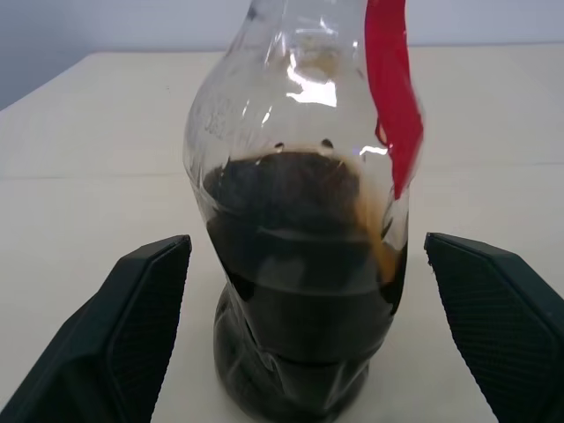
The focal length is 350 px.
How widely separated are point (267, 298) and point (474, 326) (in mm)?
47

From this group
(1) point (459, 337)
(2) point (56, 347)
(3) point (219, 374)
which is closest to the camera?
(2) point (56, 347)

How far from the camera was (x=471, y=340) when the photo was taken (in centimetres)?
7.8

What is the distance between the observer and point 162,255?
0.265 feet

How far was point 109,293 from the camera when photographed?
6.6cm

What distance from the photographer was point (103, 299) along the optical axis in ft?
0.21

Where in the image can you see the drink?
[300,265]

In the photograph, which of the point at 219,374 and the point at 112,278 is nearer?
the point at 112,278

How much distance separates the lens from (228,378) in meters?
0.12

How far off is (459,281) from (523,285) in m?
0.02

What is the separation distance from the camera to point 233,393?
0.406 feet

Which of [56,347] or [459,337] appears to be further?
[459,337]

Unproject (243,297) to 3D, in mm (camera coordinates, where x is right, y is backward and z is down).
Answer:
(-9, -81, 20)

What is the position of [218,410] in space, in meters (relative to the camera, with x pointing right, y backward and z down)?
(-0.023, -0.121, 0.070)

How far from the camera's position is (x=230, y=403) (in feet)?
0.41

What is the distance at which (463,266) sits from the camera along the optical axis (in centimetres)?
8.3

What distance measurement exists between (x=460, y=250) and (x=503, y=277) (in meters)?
0.01
